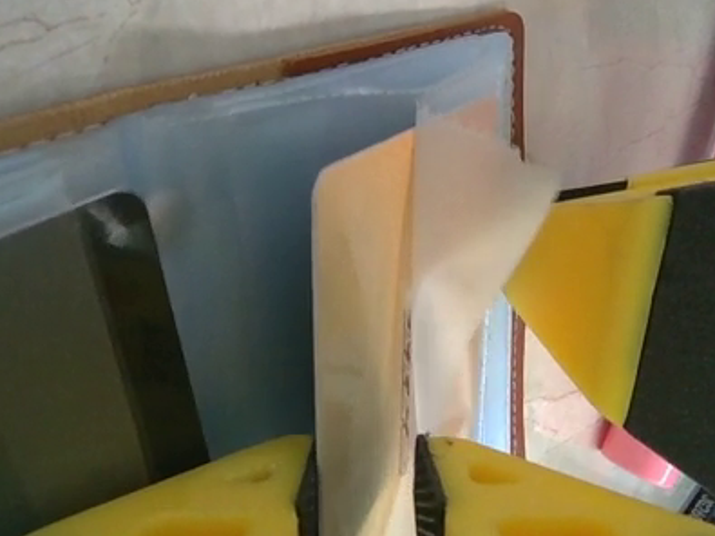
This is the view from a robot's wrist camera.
> Which sits closer to the camera, the spot at (x=404, y=381) or the spot at (x=125, y=151), in this frame?
[A] the spot at (x=125, y=151) [B] the spot at (x=404, y=381)
[A]
> Which sits closer to the camera, the spot at (x=578, y=526) or the pale orange credit card near (x=368, y=294), in this frame?
[A] the spot at (x=578, y=526) [B] the pale orange credit card near (x=368, y=294)
[A]
> Which sits closer to the camera, the spot at (x=431, y=107) or the spot at (x=122, y=69), in this frame?
[A] the spot at (x=122, y=69) [B] the spot at (x=431, y=107)
[A]
